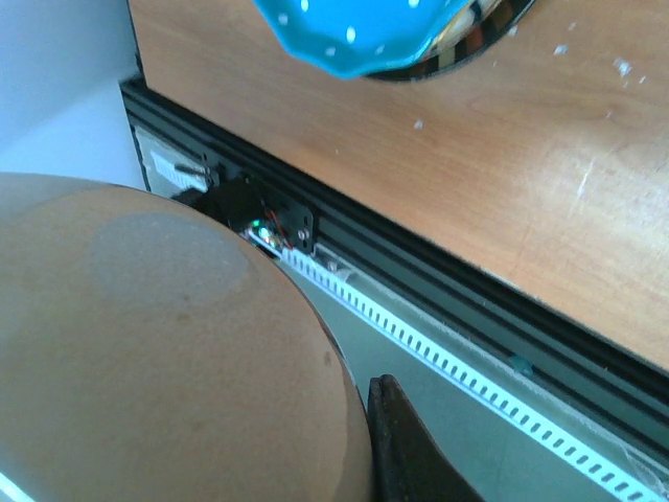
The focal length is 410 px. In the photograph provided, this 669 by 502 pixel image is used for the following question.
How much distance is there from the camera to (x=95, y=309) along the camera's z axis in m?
0.06

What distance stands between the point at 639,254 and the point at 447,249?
138 mm

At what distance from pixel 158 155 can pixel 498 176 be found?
1.758ft

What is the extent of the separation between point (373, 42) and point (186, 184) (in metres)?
0.46

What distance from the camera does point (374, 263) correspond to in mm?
428

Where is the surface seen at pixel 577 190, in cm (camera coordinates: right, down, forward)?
(15.8, -3.8, 26.4)

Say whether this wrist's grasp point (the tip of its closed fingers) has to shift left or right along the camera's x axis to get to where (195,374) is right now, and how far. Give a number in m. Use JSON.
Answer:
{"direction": "left", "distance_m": 0.023}

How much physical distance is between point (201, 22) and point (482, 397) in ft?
1.60

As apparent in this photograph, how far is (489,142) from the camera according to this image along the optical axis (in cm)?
28.7

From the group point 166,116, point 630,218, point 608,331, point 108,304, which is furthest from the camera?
point 166,116

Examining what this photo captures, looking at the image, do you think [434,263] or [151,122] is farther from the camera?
[151,122]

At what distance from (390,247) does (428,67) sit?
0.594 feet

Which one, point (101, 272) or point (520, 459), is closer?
point (101, 272)

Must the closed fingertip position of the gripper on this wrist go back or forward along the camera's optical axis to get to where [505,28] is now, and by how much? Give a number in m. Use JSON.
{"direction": "forward", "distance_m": 0.127}

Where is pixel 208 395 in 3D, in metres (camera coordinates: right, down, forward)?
(-0.019, 0.022, 0.060)

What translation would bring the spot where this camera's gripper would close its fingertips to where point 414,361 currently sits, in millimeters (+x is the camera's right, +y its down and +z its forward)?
(90, 95, 370)

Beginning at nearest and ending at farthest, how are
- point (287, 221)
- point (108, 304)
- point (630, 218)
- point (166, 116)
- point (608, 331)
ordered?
point (108, 304)
point (630, 218)
point (608, 331)
point (287, 221)
point (166, 116)

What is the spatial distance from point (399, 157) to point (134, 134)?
511 millimetres

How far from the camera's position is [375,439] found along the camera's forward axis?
0.206ft

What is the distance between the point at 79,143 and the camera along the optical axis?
61.7cm

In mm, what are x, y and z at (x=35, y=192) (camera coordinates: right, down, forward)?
(-57, -11, 77)

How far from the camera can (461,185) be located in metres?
0.32

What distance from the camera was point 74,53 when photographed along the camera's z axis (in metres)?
0.55

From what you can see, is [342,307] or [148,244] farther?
[342,307]

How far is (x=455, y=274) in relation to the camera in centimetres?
37.2

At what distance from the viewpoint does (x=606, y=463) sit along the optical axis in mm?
353

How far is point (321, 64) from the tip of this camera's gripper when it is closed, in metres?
0.22
